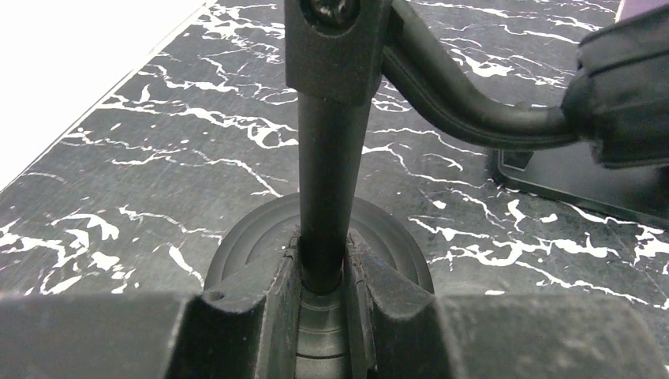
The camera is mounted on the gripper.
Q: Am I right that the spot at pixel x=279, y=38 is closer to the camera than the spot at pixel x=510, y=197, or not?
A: No.
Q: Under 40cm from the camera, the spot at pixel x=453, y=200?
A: Yes.
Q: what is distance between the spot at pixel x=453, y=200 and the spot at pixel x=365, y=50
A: Around 17.0cm.
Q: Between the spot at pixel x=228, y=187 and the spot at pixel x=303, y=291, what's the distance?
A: Around 9.5cm.
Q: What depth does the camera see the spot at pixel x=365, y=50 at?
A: Around 6.4cm.
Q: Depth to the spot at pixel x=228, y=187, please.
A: Around 21.4cm.
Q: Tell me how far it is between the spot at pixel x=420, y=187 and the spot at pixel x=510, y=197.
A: Around 5.8cm.
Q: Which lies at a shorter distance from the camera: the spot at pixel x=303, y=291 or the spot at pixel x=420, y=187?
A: The spot at pixel x=303, y=291.
